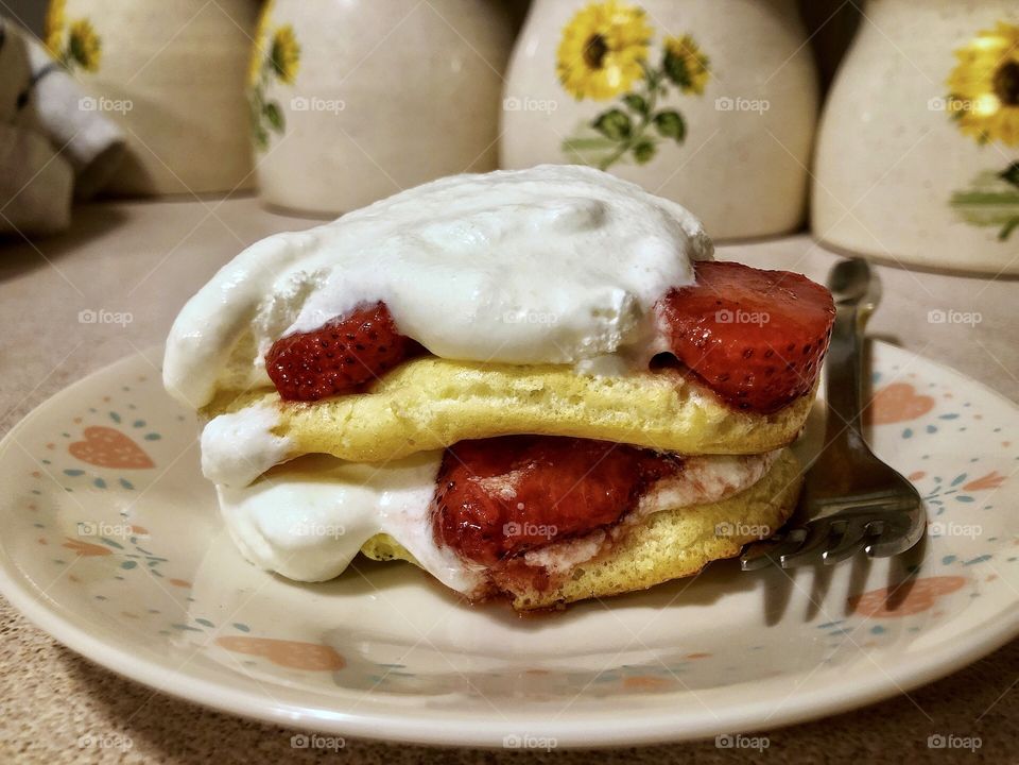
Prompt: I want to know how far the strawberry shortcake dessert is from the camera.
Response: 20.5 centimetres

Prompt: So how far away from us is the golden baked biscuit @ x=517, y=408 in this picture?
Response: 20.5 centimetres

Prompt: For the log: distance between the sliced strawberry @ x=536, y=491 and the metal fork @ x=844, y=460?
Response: 5.7 centimetres

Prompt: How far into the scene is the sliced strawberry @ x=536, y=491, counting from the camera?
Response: 20.8 centimetres

